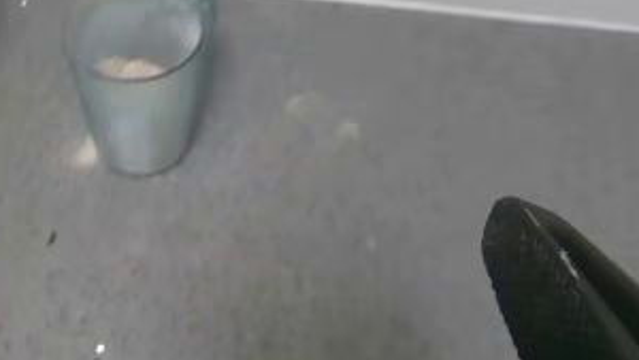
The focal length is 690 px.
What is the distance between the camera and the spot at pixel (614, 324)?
about 98 millimetres

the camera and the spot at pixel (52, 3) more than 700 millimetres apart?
no

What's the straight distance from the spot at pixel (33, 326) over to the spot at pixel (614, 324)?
about 376 millimetres

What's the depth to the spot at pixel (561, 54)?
about 594 millimetres

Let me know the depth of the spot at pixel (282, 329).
about 427 millimetres

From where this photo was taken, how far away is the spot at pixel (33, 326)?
about 399 millimetres

